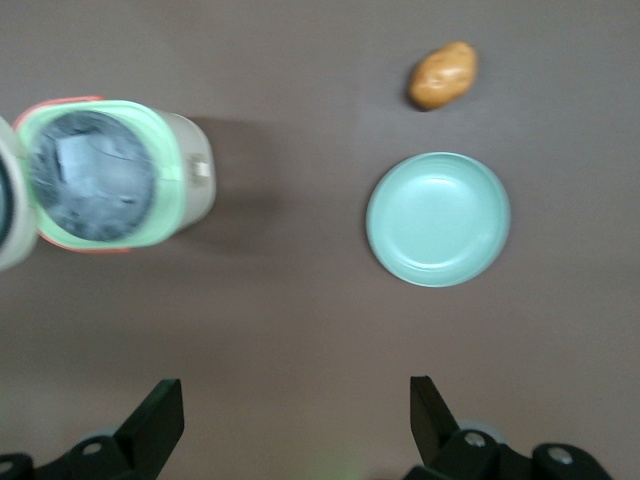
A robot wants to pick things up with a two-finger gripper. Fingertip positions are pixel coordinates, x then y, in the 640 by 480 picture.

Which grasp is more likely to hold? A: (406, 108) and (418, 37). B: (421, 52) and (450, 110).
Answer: B

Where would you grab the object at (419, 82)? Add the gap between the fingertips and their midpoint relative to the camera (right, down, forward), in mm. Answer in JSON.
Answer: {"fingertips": [[426, 49], [457, 106]], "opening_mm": 86, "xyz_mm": [158, -217, 513]}

